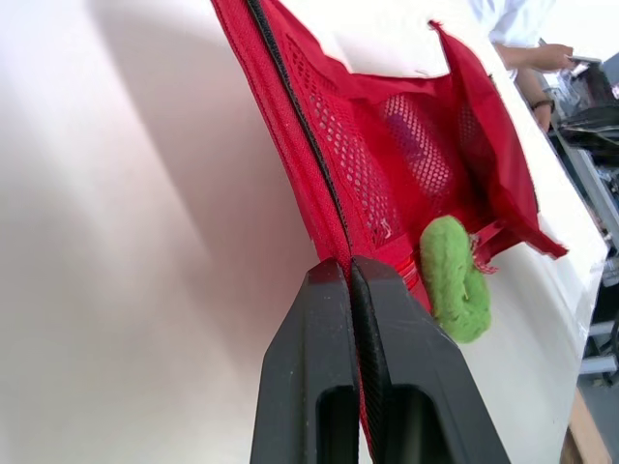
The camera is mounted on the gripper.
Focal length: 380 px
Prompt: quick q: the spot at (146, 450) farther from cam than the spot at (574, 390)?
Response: no

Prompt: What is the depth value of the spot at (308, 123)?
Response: Around 0.100 m.

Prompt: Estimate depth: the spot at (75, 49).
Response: It's roughly 0.131 m from the lens.

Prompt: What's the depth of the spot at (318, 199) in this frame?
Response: Roughly 0.093 m from the viewpoint.

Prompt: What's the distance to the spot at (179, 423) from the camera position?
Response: Roughly 0.108 m.

